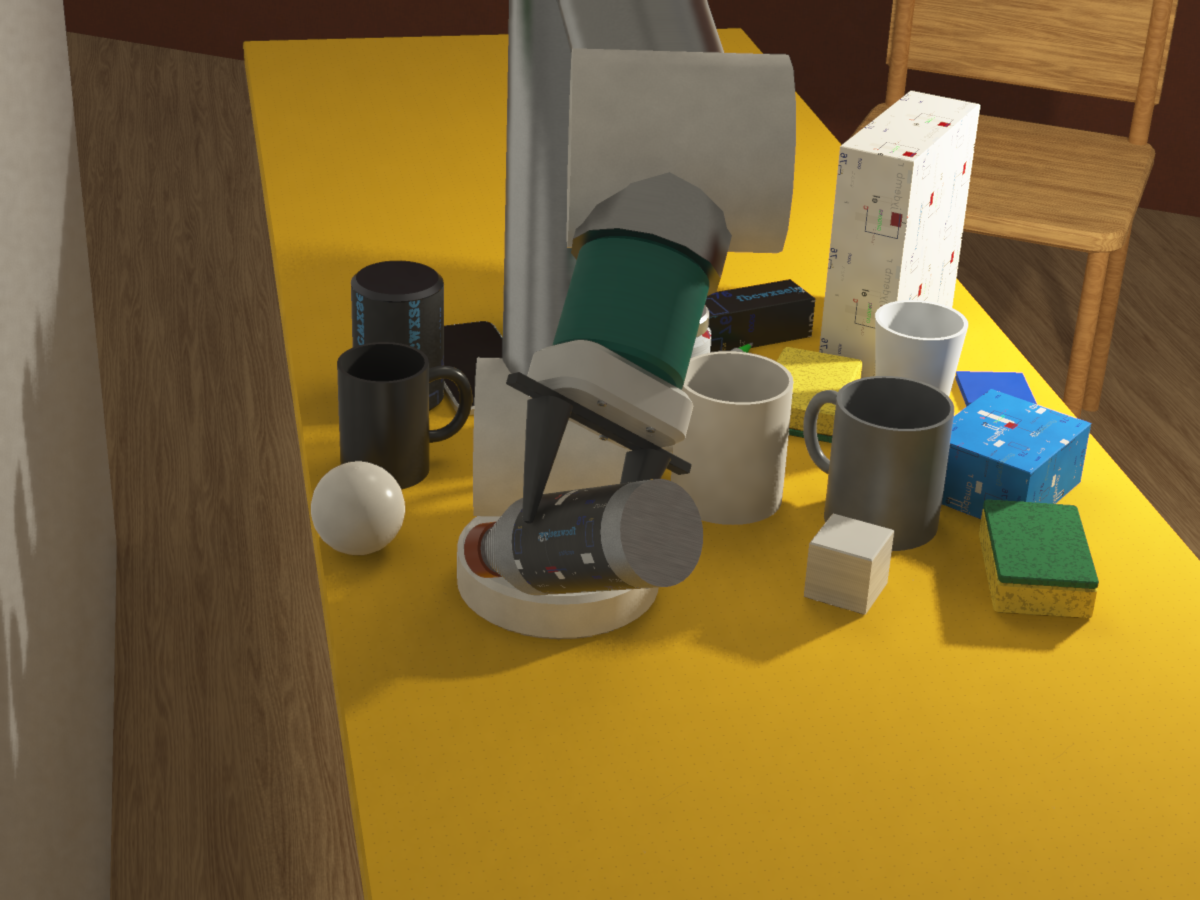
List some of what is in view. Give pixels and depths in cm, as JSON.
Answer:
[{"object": "box", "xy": [896, 218], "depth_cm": 159.5}, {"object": "block", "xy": [848, 563], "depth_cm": 135.1}]

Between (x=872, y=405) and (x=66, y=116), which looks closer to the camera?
(x=872, y=405)

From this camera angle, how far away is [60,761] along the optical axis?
5.383 feet

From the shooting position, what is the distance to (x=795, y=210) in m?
2.01

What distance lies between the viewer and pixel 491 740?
122.6 cm

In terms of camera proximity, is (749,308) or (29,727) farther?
(749,308)

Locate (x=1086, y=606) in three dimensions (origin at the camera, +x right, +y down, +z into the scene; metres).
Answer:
(0.339, 0.109, 1.364)

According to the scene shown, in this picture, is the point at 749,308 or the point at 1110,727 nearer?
the point at 1110,727

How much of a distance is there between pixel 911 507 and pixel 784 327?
0.35 m

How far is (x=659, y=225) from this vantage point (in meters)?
1.01

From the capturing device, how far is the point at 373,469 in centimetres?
138.7

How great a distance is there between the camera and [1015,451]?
4.813 feet

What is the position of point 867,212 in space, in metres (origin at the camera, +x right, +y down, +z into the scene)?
(0.219, -0.195, 1.605)

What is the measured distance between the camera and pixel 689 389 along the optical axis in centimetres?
143.1

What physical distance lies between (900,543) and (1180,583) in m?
0.20

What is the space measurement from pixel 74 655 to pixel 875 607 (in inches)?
33.65

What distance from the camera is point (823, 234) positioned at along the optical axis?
6.414ft

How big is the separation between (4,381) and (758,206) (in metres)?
0.63
